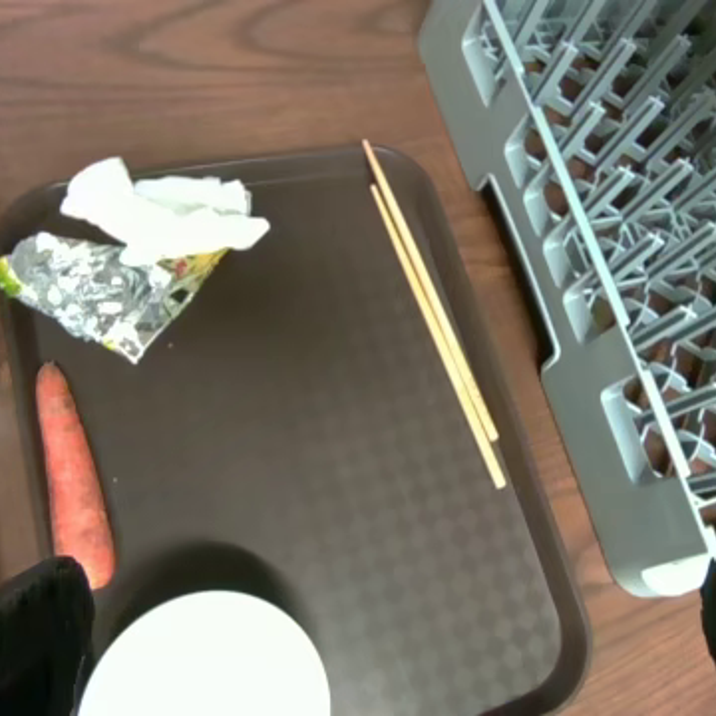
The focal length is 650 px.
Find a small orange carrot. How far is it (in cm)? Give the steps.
Position in the image: (78, 508)
Endpoints: (53, 365), (90, 583)
Apparent size = √((90 − 53)² + (583 − 365)²) = 221 px
Actual size ≈ 12.9 cm
Depth = focal length × actual size / apparent size = 650 × 12.9 / 221 = 37.9 cm
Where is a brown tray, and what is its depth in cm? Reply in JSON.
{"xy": [299, 488], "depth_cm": 40.6}
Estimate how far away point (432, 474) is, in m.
0.431
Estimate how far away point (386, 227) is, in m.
0.481
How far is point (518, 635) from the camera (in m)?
0.411
